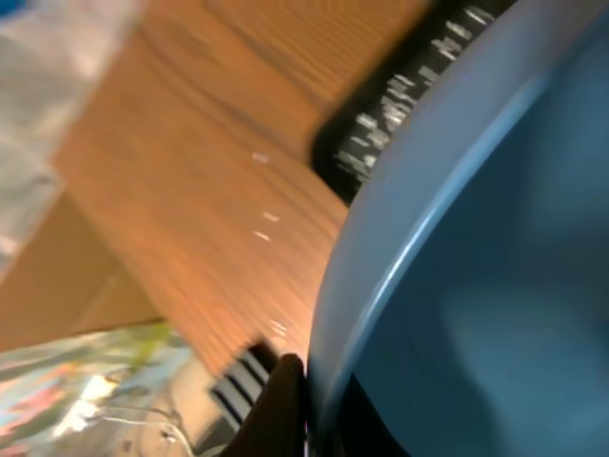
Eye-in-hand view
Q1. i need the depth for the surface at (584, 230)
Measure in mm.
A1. The surface at (584, 230) is at a depth of 139 millimetres.

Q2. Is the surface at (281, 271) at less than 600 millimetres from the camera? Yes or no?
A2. Yes

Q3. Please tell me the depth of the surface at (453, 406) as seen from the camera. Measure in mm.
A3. The camera depth at the surface at (453, 406) is 140 millimetres.

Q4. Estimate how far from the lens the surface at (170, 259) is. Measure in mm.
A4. The surface at (170, 259) lies at roughly 419 millimetres from the camera.

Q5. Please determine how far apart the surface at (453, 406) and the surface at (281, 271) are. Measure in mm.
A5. Going straight from the surface at (453, 406) to the surface at (281, 271) covers 240 millimetres.

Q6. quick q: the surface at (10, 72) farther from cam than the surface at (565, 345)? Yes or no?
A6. Yes

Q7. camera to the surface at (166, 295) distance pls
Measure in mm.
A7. From where the picture was taken, the surface at (166, 295) is about 418 millimetres away.

